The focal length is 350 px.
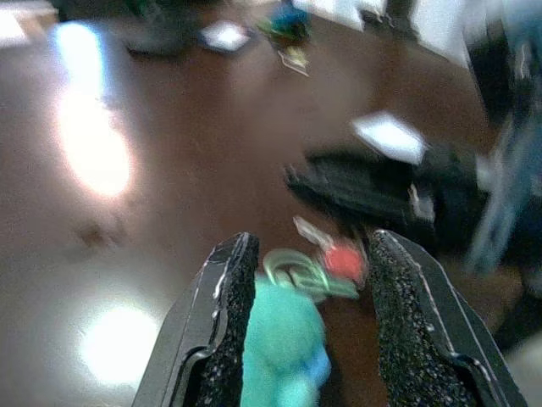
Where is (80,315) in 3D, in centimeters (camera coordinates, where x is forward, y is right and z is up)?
(20.1, -11.2, -6.4)

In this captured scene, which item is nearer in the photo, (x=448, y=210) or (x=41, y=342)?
(x=448, y=210)

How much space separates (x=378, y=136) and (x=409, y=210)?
0.21 metres

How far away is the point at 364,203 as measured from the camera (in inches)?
6.56

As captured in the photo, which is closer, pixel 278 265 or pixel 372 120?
pixel 278 265

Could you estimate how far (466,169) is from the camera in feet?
0.52

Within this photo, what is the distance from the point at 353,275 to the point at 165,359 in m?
0.17

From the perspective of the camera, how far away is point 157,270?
226 millimetres

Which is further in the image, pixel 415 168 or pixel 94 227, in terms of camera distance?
pixel 94 227

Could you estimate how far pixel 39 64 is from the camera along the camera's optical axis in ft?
1.48

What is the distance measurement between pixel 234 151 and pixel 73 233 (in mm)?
148

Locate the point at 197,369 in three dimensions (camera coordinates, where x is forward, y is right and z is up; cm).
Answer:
(6.3, -1.4, -2.9)

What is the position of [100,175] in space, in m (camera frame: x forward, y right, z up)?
(0.294, -0.147, 0.024)

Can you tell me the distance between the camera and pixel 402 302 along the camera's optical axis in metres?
0.08

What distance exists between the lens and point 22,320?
19.8 cm

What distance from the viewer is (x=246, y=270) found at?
0.09 meters

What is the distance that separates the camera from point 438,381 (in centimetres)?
6.5

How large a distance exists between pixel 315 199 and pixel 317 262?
66 mm

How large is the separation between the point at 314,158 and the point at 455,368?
0.492 ft

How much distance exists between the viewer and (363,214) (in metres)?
0.17

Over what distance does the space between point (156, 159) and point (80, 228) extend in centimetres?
9.1

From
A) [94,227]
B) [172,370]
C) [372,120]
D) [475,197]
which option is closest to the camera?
[172,370]

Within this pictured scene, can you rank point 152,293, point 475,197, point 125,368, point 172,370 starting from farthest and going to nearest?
point 152,293, point 125,368, point 475,197, point 172,370
